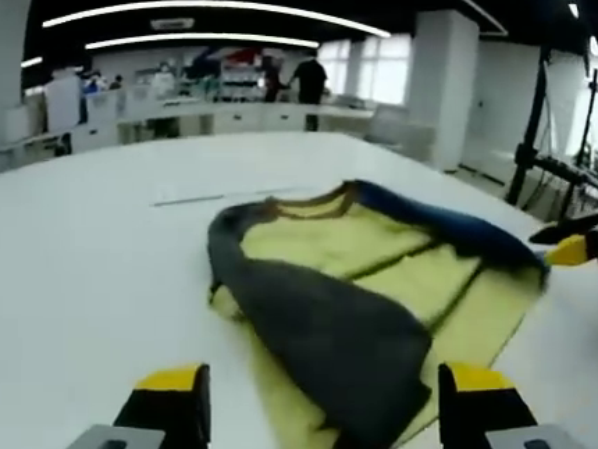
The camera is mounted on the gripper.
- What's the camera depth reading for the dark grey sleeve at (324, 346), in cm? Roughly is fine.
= 18
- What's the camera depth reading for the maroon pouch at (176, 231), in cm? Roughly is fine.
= not in the image
